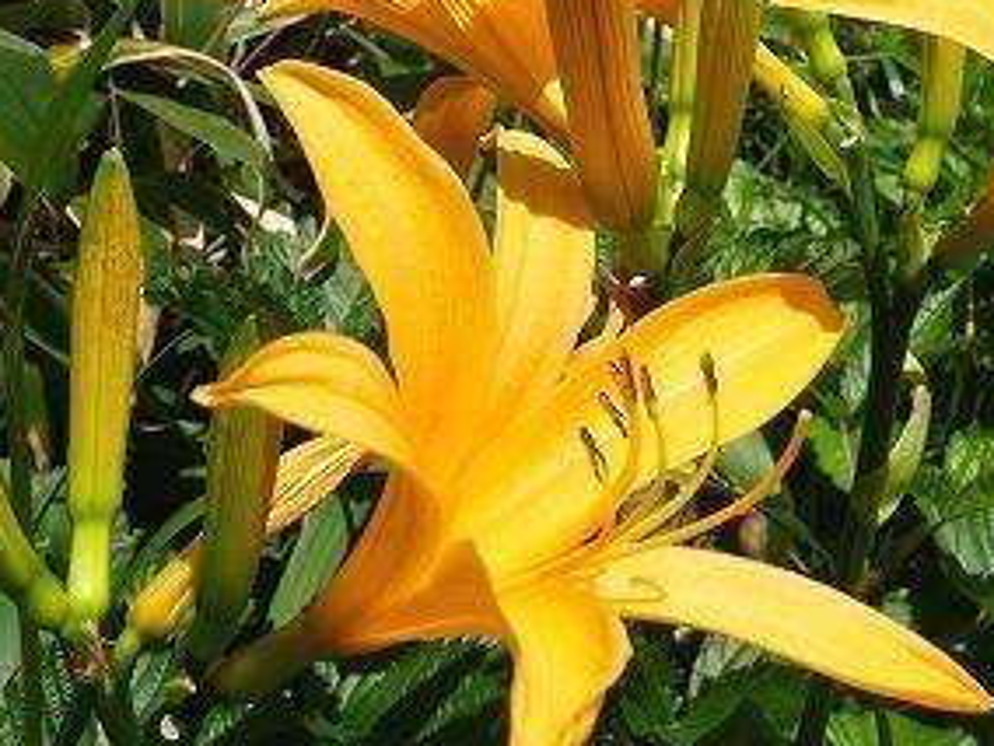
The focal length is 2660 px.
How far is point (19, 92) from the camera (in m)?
0.487
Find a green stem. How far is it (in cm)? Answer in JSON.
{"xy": [859, 516], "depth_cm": 39.5}
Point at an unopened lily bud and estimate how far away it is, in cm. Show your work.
Position in the image: (99, 383)
Opposite edges: (85, 621), (113, 155)
Apparent size = √((113 - 85)² + (621 - 155)²) = 467 px
Physical size ≈ 5.9 cm
Depth = focal length · physical size / apparent size = 2660 · 5.9 / 467 = 33.6 cm
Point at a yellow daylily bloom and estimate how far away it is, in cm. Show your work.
Position in the image: (540, 436)
Opposite edges: (267, 71), (953, 709)
Apparent size = √((953 - 267)² + (709 - 71)²) = 937 px
Physical size ≈ 12.1 cm
Depth = focal length · physical size / apparent size = 2660 · 12.1 / 937 = 34.4 cm
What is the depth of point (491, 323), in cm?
34.7
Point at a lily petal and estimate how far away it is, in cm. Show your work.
Position in the image: (404, 250)
Opposite edges: (316, 64), (477, 439)
Apparent size = √((477 - 316)² + (439 - 64)²) = 408 px
Physical size ≈ 5.2 cm
Depth = focal length · physical size / apparent size = 2660 · 5.2 / 408 = 33.9 cm
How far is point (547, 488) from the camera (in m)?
0.355
